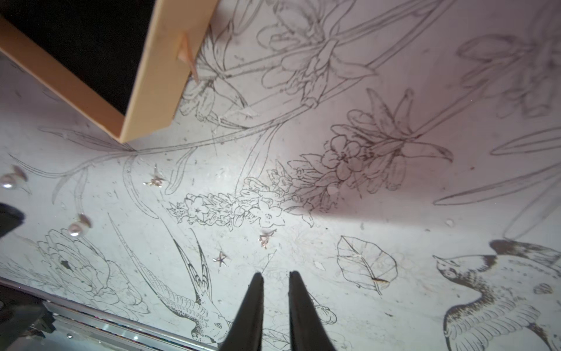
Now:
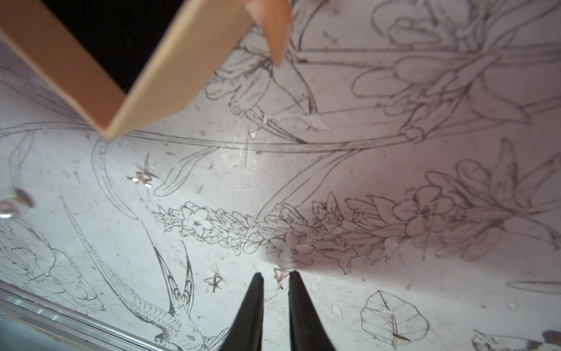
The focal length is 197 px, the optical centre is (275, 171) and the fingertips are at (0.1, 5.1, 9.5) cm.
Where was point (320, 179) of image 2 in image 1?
[266, 151]
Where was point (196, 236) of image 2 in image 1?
[199, 221]
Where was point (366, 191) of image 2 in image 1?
[298, 152]
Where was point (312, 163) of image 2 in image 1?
[257, 141]
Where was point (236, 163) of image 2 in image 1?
[211, 155]
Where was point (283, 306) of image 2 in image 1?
[277, 271]
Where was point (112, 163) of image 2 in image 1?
[135, 177]
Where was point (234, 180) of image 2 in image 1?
[213, 168]
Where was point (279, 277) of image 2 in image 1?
[265, 242]
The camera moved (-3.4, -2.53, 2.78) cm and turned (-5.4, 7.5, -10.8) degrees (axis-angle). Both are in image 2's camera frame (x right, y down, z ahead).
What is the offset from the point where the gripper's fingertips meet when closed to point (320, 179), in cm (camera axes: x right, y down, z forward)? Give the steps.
Same point in image 1: (266, 151)
Lens distortion: small
With the camera's turn undone = (266, 151) rotated by (5.4, -7.5, 10.8) degrees = (245, 128)
Disparity in x = 245 − 320 = -75 px
Pixels from centre = 245 − 275 = -30 px
Depth = (focal length × move right − pixels from centre × move ahead) ÷ disparity = (197 × (-3.4) − (-30) × 2.78) ÷ (-75) = (-669.8 − (-83.4)) ÷ (-75) = -586.4 ÷ (-75) = 7.8 cm
Right of the camera = (x − centre x) × depth ÷ focal length = (320 − 275) × 7.8 ÷ 197 = 1.8 cm
Down from the camera = (y − centre y) × depth ÷ focal length = (179 − 171) × 7.8 ÷ 197 = 0.3 cm
Offset = (right, down, depth) − fingertips = (1.8, 0.3, 7.8) − (0.1, 5.1, 9.5) = (1.7, -4.8, -1.7) cm
Between the fingers? no
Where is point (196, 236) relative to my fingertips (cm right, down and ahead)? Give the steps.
Same point in image 1: (199, 221)
Lens distortion: small
With the camera's turn undone = (199, 221) rotated by (5.4, -7.5, 10.8) degrees = (162, 186)
Disparity in y = 186 − 236 = -50 px
Pixels from centre = 186 − 171 = 15 px
Depth = (focal length × move down − pixels from centre × move ahead) ÷ disparity = (197 × (-2.53) − 15 × 2.78) ÷ (-50) = (-498.41 − 41.7) ÷ (-50) = -540.11 ÷ (-50) = 10.8 cm
Right of the camera ≈ -4.3 cm
Down from the camera ≈ 3.3 cm
Offset = (right, down, depth) − fingertips = (-4.3, 3.3, 10.8) − (0.1, 5.1, 9.5) = (-4.4, -1.8, 1.3) cm
Between the fingers? no
